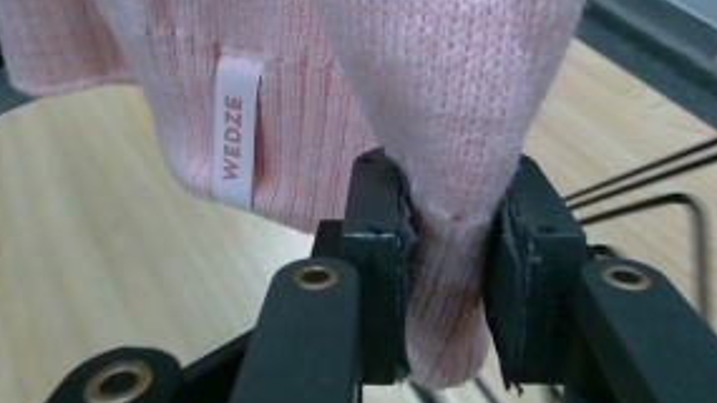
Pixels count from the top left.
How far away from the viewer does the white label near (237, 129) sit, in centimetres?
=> It's 15.1 cm away.
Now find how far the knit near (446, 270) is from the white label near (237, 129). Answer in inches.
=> Close to 3.3 in.
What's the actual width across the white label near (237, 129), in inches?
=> About 0.5 in, judging by the image.
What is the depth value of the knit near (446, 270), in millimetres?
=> Approximately 92 mm.
